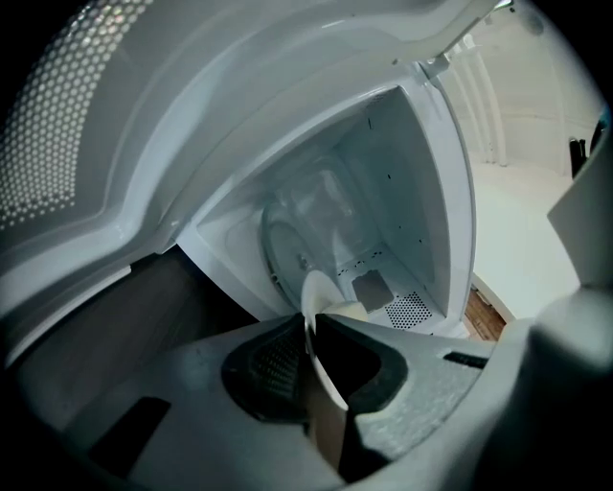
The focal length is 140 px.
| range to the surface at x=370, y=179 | 0.249 m |
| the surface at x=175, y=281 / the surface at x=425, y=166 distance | 0.227 m |
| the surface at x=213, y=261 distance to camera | 0.114 m |
